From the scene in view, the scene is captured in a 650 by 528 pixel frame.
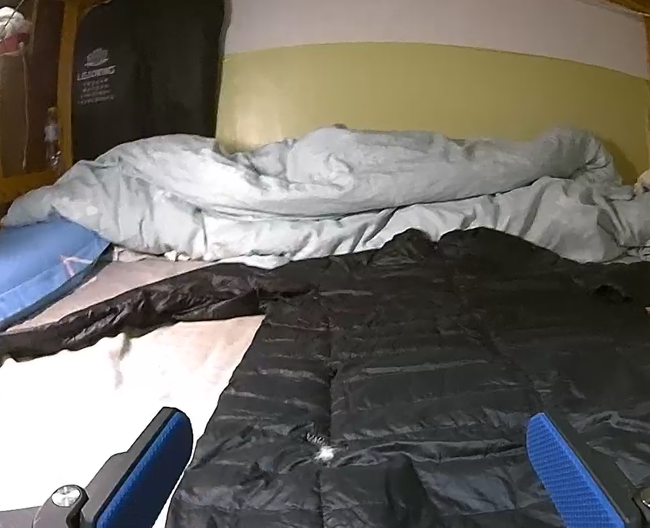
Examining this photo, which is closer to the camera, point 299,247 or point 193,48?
point 299,247

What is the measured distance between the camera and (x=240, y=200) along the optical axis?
785mm

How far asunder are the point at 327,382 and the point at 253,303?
0.226m

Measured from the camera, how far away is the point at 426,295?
21.97 inches

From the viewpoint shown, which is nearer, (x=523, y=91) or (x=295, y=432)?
(x=295, y=432)

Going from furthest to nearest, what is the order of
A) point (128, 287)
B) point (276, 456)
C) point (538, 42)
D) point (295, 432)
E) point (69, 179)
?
point (538, 42)
point (69, 179)
point (128, 287)
point (295, 432)
point (276, 456)

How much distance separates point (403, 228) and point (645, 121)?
1.090 m

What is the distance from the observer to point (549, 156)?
842 mm

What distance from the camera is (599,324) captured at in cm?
42.0

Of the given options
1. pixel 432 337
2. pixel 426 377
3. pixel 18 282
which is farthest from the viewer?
pixel 18 282

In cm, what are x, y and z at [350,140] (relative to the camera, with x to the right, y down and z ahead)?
(5.1, -26.2, 82.7)

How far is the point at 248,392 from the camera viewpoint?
345 millimetres

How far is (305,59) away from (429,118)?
0.401 m

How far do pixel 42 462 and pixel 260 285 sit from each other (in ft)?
1.315

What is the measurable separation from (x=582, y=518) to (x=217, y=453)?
9.86 inches

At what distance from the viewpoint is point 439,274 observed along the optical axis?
621 millimetres

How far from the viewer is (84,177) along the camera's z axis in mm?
833

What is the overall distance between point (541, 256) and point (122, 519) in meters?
0.756

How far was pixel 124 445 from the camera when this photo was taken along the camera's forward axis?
0.908 feet

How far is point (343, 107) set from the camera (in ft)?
3.612

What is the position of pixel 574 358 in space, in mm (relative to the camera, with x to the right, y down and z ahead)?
(252, 93, 343)

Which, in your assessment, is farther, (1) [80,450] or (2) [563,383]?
(2) [563,383]

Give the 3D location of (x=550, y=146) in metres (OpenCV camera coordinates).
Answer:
(0.546, -0.301, 0.854)
